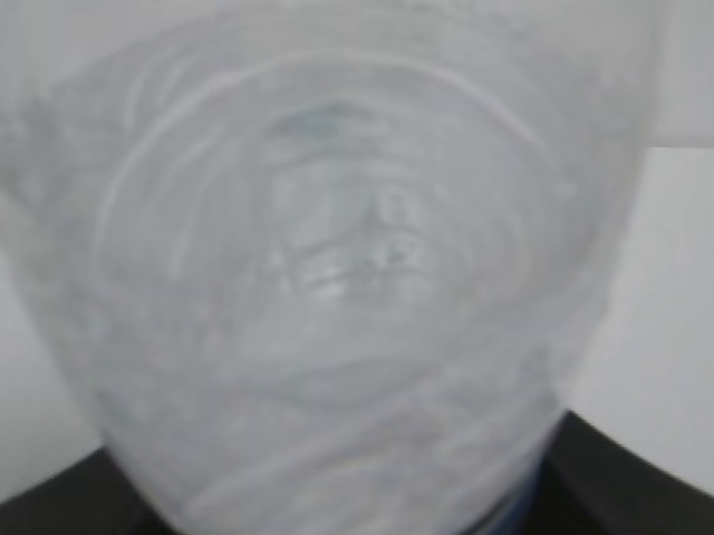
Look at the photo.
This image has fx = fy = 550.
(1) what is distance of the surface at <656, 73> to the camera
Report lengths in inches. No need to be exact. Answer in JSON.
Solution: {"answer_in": 16}
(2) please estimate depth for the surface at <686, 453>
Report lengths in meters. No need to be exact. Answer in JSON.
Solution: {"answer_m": 0.26}
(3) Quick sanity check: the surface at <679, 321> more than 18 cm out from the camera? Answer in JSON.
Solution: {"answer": true}
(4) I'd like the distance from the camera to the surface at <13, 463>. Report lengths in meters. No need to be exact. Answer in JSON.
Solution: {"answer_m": 0.27}
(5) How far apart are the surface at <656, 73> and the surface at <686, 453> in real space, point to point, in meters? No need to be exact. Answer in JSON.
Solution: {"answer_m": 0.29}
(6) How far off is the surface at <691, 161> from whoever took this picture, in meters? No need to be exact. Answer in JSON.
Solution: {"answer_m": 0.44}
